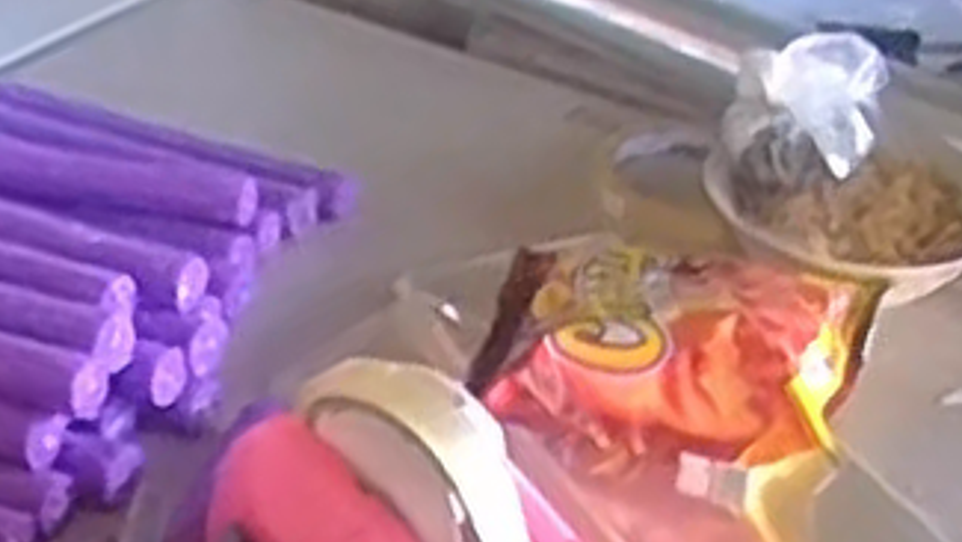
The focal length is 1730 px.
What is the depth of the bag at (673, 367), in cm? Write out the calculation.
Endpoints: (485, 338), (856, 383)
Physical size ≈ 14.1 cm
Size in the image = √((856 - 485)² + (383 - 338)²) = 374 px
Depth = focal length × physical size / size in the image = 1730 × 14.1 / 374 = 65.2 cm
